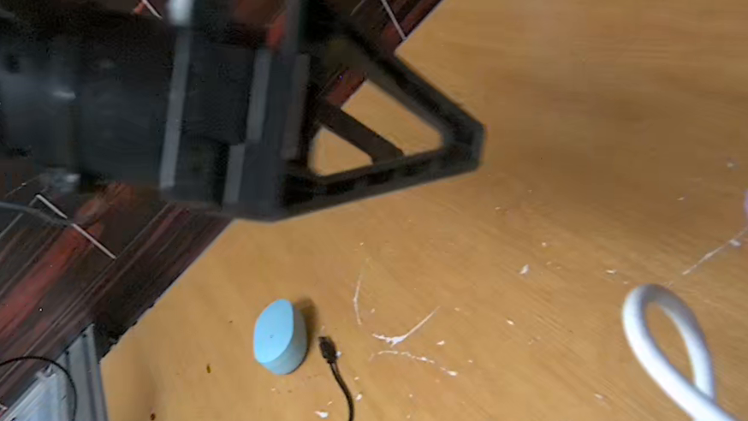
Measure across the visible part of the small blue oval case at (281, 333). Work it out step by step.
Real size: about 5.8 cm
Opposite edges: (281, 299), (281, 374)
Size in pixels = 374 - 299 = 75 px
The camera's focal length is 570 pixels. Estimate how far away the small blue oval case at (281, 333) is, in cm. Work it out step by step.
Distance = focal length * real size / size in pixels = 570 * 5.8 / 75 = 44.1 cm
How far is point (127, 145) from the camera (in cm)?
17.3
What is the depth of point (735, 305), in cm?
28.7
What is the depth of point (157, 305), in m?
0.657
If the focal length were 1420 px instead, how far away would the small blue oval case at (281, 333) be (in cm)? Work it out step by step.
Distance = focal length * real size / size in pixels = 1420 * 5.8 / 75 = 109.8 cm
